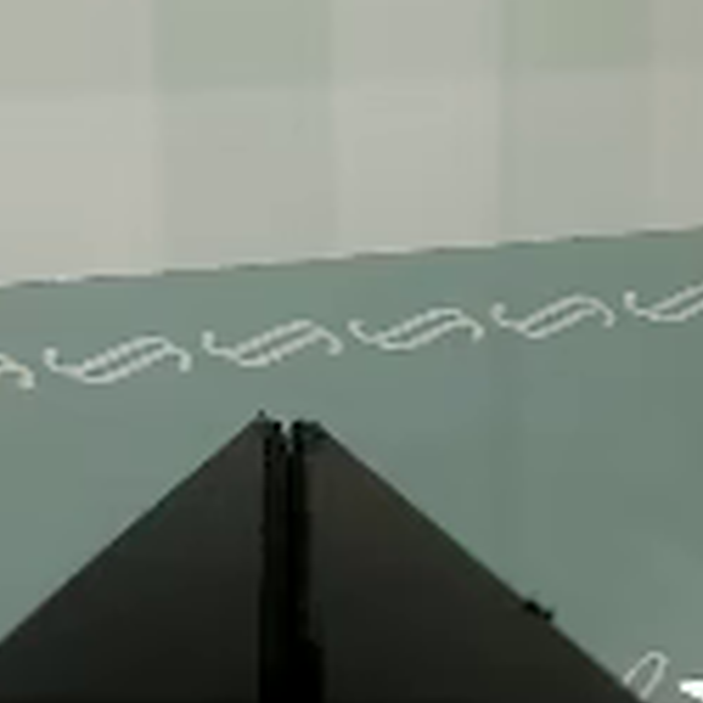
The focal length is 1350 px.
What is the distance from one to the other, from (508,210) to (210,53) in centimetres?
8.0

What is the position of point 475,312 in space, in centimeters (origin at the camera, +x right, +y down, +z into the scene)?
(2.9, -0.9, 32.0)

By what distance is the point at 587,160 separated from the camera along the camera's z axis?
31.9 centimetres

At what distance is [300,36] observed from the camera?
29.1 centimetres

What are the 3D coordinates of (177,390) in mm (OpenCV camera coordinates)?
(-39, 9, 302)

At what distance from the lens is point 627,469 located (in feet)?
1.12

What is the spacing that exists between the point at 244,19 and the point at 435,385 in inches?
3.80

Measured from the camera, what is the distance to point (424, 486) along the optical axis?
1.071ft

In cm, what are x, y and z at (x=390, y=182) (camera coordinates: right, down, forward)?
(0.9, -3.8, 30.5)

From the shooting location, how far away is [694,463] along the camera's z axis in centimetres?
34.8

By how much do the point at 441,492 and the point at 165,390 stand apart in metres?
0.07

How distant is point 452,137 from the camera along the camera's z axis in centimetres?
30.7

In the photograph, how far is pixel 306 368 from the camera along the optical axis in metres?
0.31

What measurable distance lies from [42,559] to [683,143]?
178mm

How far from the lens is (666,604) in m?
0.36

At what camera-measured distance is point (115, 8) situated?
0.28m

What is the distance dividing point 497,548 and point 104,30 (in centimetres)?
15.6

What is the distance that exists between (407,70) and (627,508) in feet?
0.41
